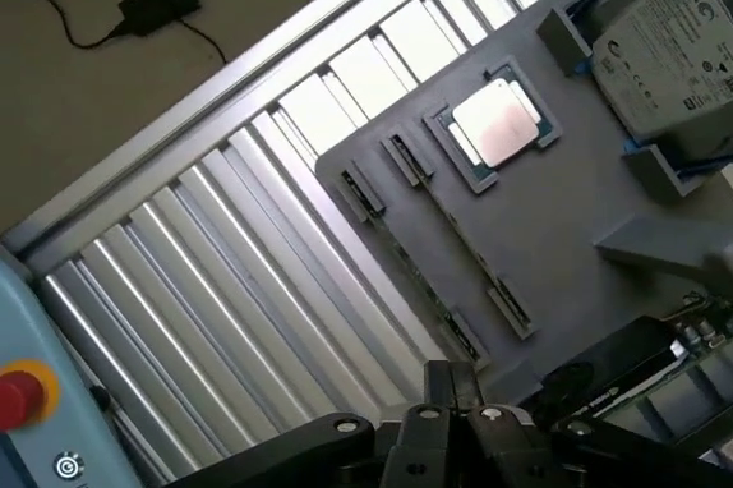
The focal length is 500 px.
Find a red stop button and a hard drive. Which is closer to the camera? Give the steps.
Red stop button: at (21, 387), depth ~ 26.7 cm
Hard drive: at (702, 28), depth ~ 20.2 cm
Depths: 20.2 < 26.7
Answer: hard drive
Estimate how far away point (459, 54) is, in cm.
31.4
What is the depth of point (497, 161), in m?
0.30
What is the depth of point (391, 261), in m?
0.32
